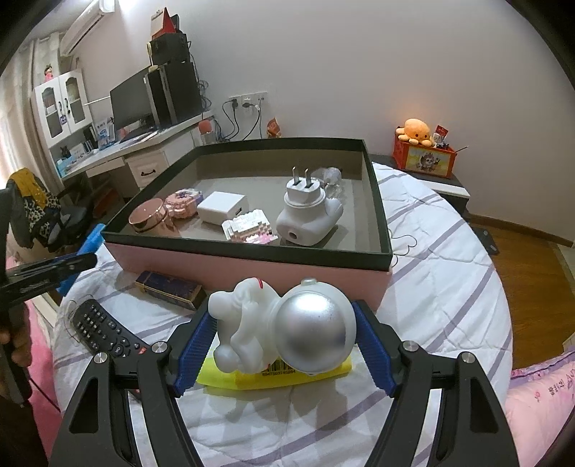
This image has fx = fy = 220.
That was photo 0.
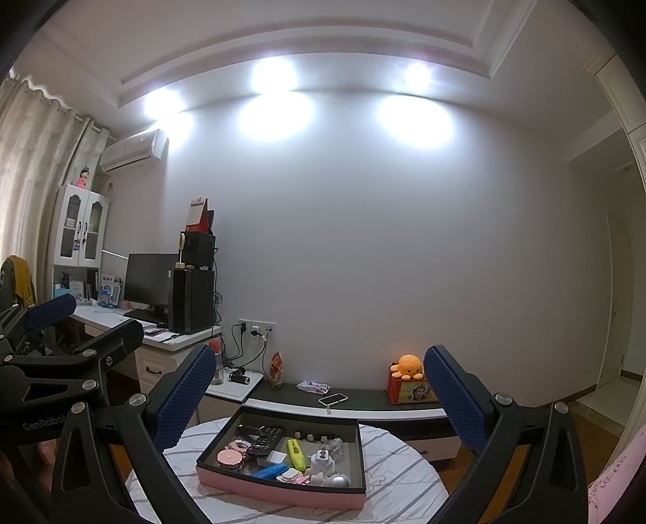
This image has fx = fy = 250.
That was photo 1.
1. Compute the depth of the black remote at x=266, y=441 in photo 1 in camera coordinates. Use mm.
412
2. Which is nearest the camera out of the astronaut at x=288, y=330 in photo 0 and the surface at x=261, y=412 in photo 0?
astronaut at x=288, y=330 in photo 0
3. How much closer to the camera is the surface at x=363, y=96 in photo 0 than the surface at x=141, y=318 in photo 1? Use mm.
393
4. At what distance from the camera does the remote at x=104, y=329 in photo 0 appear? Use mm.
143
